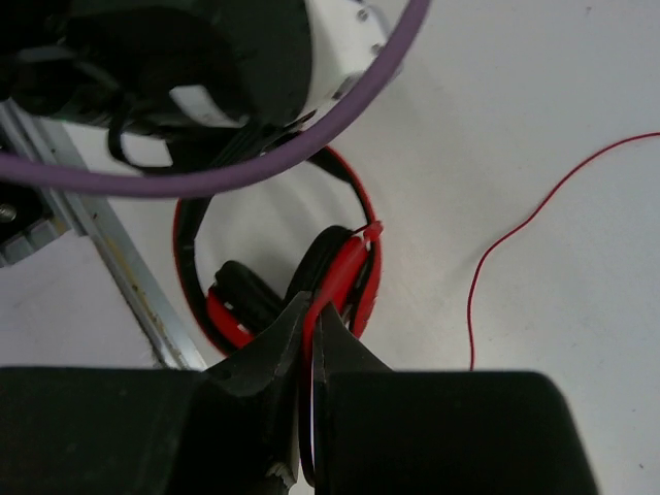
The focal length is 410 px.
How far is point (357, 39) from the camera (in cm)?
20.4
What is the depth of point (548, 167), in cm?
40.5
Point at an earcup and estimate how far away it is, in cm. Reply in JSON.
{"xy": [239, 288], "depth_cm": 30.6}
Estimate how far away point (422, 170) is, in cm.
40.9
